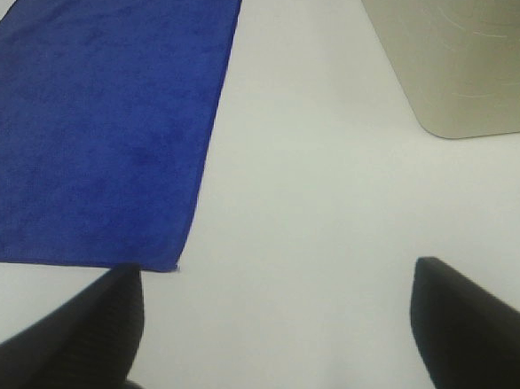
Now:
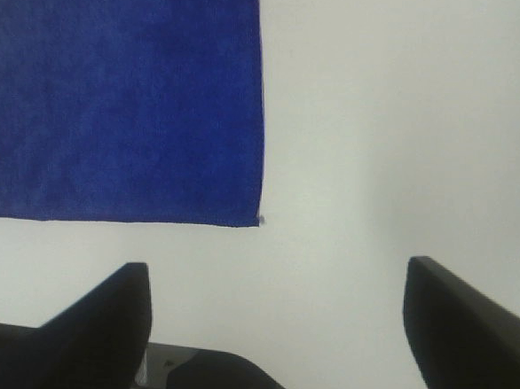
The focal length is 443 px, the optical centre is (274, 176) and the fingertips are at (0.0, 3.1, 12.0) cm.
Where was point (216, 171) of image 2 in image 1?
[152, 233]
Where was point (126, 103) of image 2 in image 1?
[97, 186]
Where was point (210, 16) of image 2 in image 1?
[176, 148]
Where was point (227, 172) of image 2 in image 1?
[160, 235]
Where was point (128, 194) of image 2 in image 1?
[71, 245]
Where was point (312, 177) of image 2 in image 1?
[222, 243]
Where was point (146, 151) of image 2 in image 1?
[100, 217]
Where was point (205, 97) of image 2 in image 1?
[158, 189]
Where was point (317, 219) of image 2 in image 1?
[221, 270]
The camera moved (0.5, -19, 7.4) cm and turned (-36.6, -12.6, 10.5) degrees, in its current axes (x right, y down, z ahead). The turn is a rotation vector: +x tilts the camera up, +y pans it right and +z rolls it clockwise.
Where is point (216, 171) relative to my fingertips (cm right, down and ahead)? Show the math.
Match in image 1: (152, 233)
Lens distortion: small
Without the rotation = (152, 233) rotated by (36.6, 12.6, -10.5) degrees = (232, -53)
Shift in y = -53 - 171 = -224 px
Pixels from centre = -53 - 176 = -229 px
Depth = (focal length * move down - pixels from centre * move ahead) / shift = (443 * (-19) - (-229) * 7.4) / (-224) = (-8417 - (-1694.6)) / (-224) = -6722.4 / (-224) = 30.0 cm
Right of the camera = (x - centre x) * depth / focal length = (216 - 274) * 30.0 / 443 = -3.9 cm
Down from the camera = (y - centre y) * depth / focal length = (171 - 176) * 30.0 / 443 = -0.3 cm
Offset = (right, down, depth) - fingertips = (-3.9, -0.3, 30.0) - (0.0, 3.1, 12.0) = (-3.9, -3.4, 18.0) cm
Would closing now pinch that exact spot? no
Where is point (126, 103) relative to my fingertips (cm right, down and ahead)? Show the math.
Match in image 1: (97, 186)
Lens distortion: small
Without the rotation = (97, 186) rotated by (36.6, 12.6, -10.5) degrees = (159, -95)
Shift in y = -95 - 103 = -198 px
Pixels from centre = -95 - 176 = -271 px
Depth = (focal length * move down - pixels from centre * move ahead) / shift = (443 * (-19) - (-271) * 7.4) / (-198) = (-8417 - (-2005.4)) / (-198) = -6411.6 / (-198) = 32.4 cm
Right of the camera = (x - centre x) * depth / focal length = (126 - 274) * 32.4 / 443 = -10.8 cm
Down from the camera = (y - centre y) * depth / focal length = (103 - 176) * 32.4 / 443 = -5.3 cm
Offset = (right, down, depth) - fingertips = (-10.8, -5.3, 32.4) - (0.0, 3.1, 12.0) = (-10.8, -8.4, 20.4) cm
Would closing now pinch that exact spot? no
